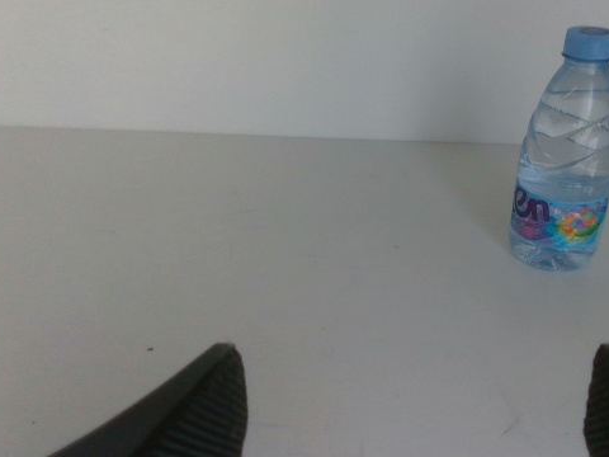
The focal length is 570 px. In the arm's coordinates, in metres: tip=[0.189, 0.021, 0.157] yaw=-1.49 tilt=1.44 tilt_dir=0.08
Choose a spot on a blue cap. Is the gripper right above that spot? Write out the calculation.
Blue cap: at (590, 41)
Where the gripper would land: below the image
Offset right in the image ≈ 0.112 m
Offset up in the image ≈ 0.268 m
Image right, in the arm's axes = (cos(yaw), sin(yaw)) = (cos(-1.49), sin(-1.49)) = (0.081, -0.997)
Image up, in the arm's axes = (-sin(yaw), cos(yaw)) = (0.997, 0.081)
Move = offset right × image right + offset up × image up = 0.112 × (0.081, -0.997) + 0.268 × (0.997, 0.081) = (0.276, -0.090) m
Target = tip + move = (0.189, 0.021) + (0.276, -0.090) = (0.465, -0.069) m
Length of the move = √(0.276² + (-0.090)²) = 0.290 m
Lined up (within 0.02 m)? 0.290 ≥ 0.02, so no
